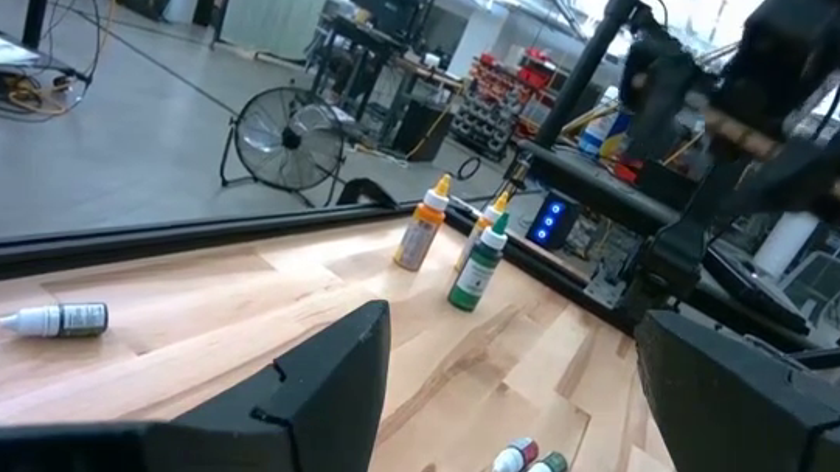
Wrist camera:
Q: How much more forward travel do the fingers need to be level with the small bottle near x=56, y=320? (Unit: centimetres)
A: 17 centimetres
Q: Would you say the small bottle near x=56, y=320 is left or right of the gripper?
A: left
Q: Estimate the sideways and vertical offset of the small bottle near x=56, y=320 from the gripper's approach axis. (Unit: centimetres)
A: 26 centimetres to the left, 9 centimetres down
